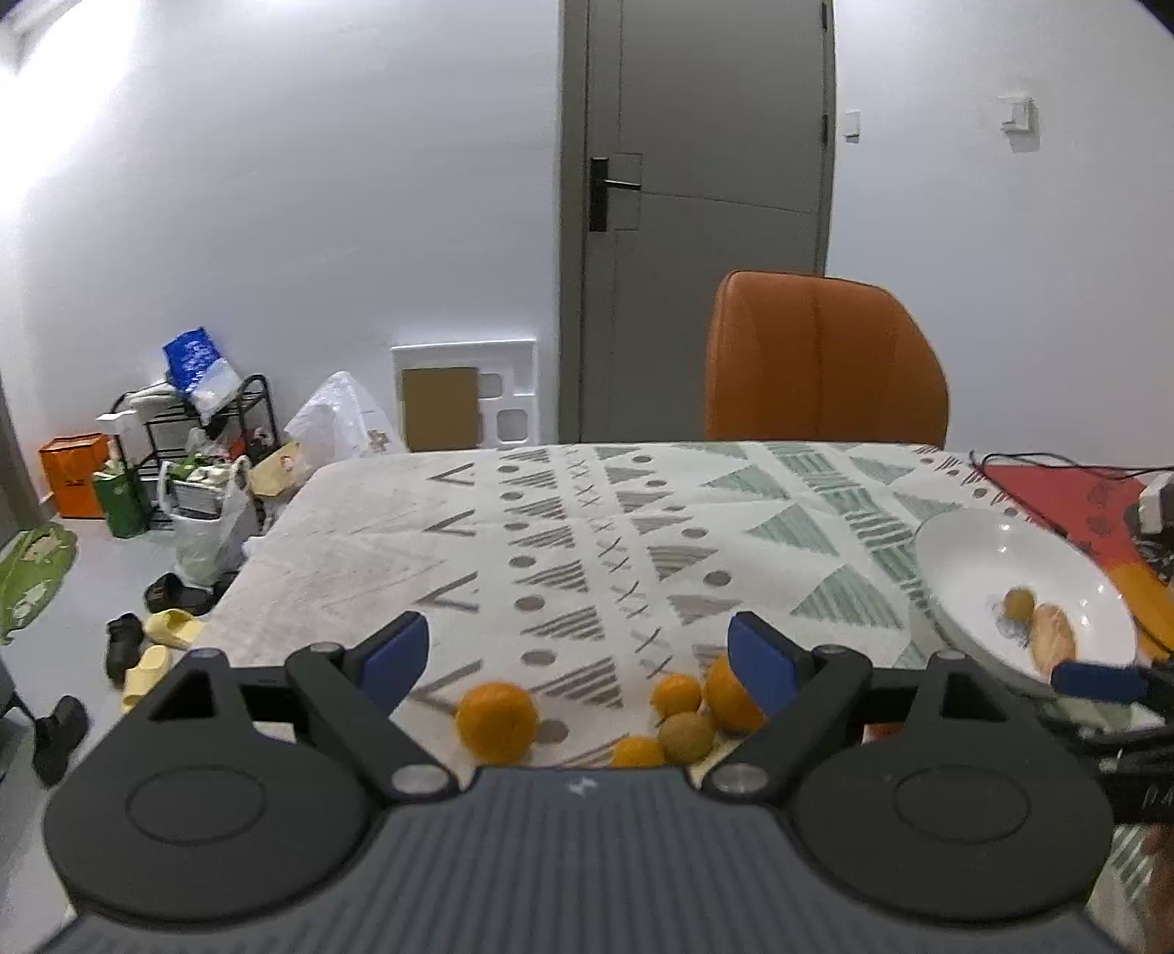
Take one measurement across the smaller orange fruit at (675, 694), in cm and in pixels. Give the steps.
Actual size ~ 2.6 cm
Edges: (650, 700), (701, 689)
Size in pixels = sqrt((701 - 650)**2 + (700 - 689)**2) = 52 px
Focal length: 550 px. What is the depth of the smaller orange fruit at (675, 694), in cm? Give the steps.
Distance = focal length * actual size / size in pixels = 550 * 2.6 / 52 = 27.5 cm
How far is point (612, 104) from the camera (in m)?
1.340
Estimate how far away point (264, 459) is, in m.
1.617
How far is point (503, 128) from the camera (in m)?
1.356
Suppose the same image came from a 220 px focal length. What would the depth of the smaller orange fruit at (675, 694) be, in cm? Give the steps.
Distance = focal length * actual size / size in pixels = 220 * 2.6 / 52 = 11.0 cm
